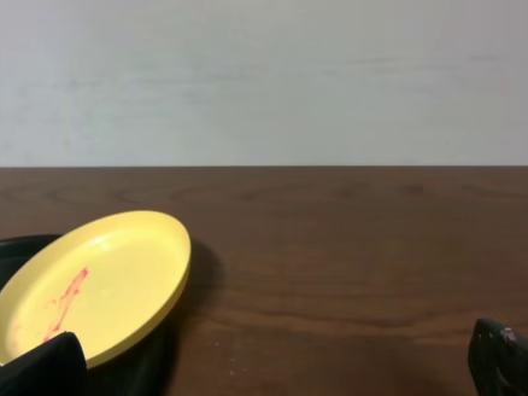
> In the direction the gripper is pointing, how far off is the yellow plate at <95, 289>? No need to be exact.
Around 9 in.
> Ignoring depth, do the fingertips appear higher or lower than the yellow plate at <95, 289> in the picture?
Lower.
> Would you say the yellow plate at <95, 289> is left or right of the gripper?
Left.
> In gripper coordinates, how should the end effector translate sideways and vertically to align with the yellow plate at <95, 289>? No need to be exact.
6 in to the left; 6 in down.
